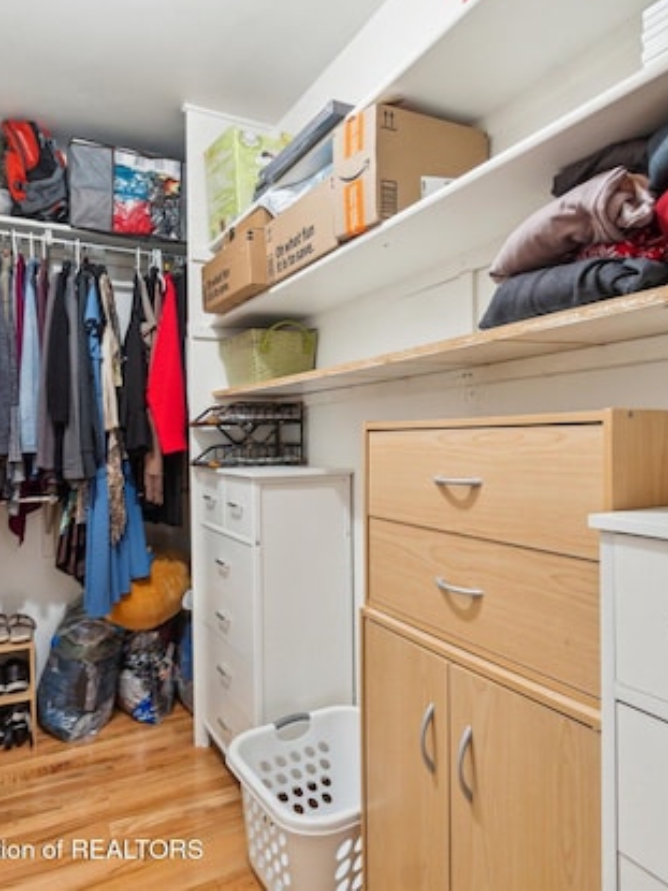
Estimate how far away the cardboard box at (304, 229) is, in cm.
155.4
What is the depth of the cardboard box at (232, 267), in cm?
186.0
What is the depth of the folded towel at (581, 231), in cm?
87.6
